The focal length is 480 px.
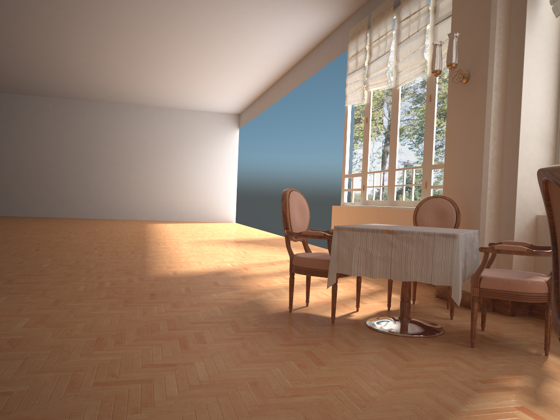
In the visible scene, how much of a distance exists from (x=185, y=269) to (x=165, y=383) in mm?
3521

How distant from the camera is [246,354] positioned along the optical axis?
8.47 feet

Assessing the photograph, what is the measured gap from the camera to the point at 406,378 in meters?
2.31

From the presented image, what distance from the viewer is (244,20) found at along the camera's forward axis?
8560mm

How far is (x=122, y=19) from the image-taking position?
8782mm

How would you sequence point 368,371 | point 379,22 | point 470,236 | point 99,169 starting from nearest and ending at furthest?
point 368,371
point 470,236
point 379,22
point 99,169

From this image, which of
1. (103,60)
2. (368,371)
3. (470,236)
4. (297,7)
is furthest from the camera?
(103,60)

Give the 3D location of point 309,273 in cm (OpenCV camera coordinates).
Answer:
(21, 41, 341)

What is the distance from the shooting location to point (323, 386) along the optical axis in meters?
2.17

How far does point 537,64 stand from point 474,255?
1637mm

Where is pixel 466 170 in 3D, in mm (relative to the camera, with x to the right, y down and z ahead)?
(1579, -382, 4113)

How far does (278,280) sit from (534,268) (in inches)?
93.7

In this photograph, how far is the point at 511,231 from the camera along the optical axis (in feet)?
12.4

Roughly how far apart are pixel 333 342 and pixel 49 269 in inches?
143

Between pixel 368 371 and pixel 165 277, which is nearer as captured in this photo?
pixel 368 371

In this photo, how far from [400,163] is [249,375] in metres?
4.52

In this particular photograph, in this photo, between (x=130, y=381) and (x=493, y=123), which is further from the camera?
(x=493, y=123)

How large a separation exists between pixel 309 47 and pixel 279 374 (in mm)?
8710

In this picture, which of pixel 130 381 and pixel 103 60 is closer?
pixel 130 381

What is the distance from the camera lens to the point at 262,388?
212cm

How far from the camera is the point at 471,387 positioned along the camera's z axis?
2.23 meters

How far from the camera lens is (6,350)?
2.48m

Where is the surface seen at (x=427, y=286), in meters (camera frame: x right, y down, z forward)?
(1.54, 0.74, 5.06)
